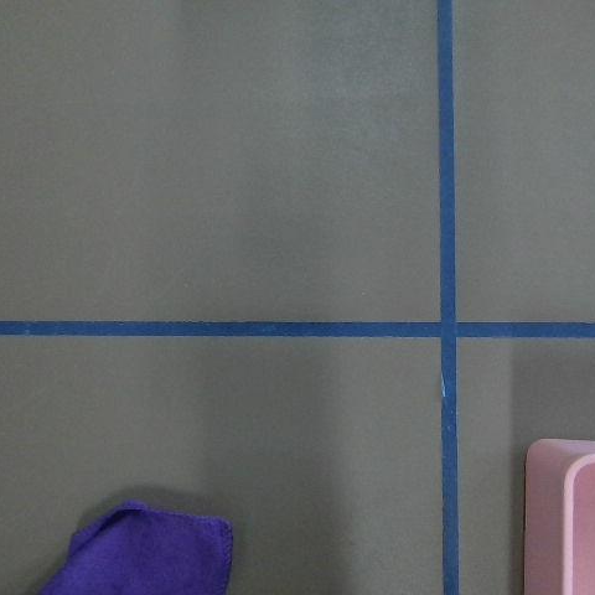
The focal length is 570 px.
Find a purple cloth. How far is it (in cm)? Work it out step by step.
Location: (140, 550)
Endpoints: (70, 547), (231, 547)
Apparent span = 231 - 70 = 161 px
Physical span ≈ 10.6 cm
Distance = focal length × physical span / apparent span = 570 × 10.6 / 161 = 37.5 cm
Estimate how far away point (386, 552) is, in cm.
37.4
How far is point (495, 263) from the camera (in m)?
0.383
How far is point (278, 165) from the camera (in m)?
0.399
